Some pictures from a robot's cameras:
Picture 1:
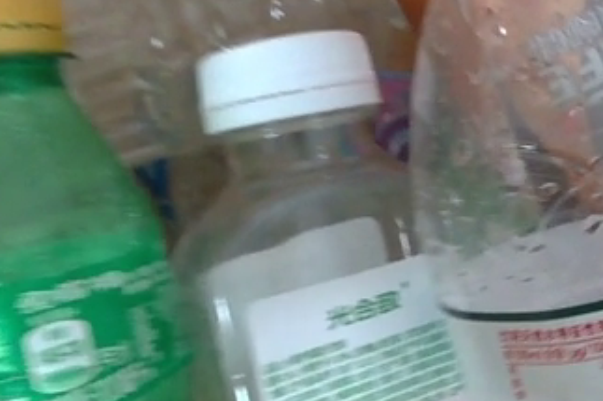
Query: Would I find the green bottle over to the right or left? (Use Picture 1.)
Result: Left.
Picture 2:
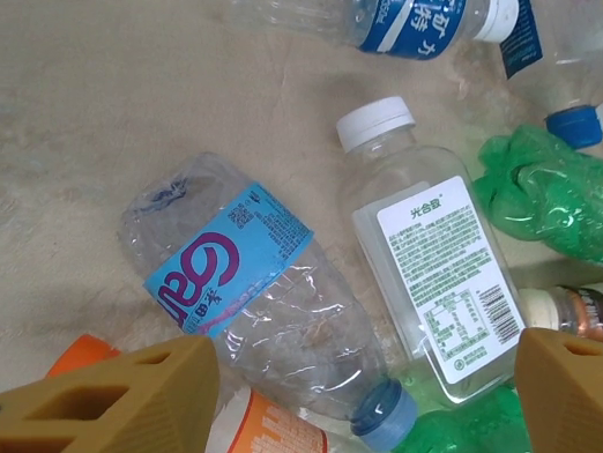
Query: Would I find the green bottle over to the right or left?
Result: Right.
